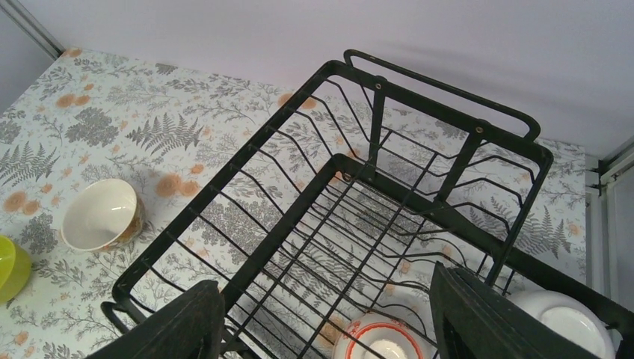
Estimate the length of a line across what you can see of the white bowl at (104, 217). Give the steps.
True span ~ 12.2 cm
Edge pixels: (61, 227), (142, 203)
Span in the image = sqrt((142 - 61)**2 + (227 - 203)**2) = 84 px
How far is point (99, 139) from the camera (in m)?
0.62
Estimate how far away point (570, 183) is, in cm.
47.5
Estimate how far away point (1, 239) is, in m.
0.48
